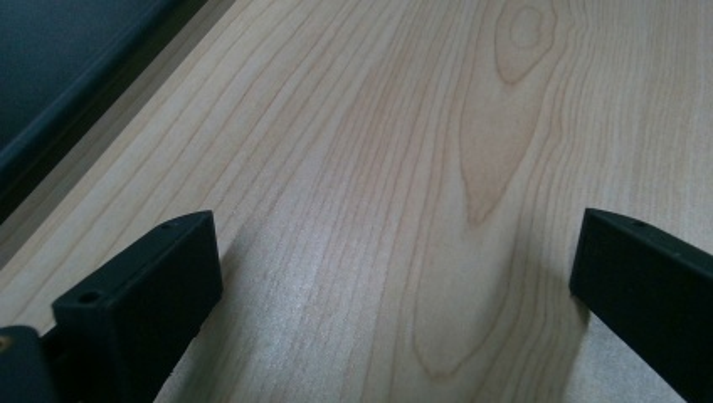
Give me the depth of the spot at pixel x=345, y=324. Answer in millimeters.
116 mm

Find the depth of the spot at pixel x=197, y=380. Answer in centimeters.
8.9 cm

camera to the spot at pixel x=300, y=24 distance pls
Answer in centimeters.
17.6 cm

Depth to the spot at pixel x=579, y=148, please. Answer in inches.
5.7 in

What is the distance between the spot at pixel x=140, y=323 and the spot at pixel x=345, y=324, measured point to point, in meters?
0.065 m

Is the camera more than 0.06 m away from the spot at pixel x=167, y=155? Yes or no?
yes

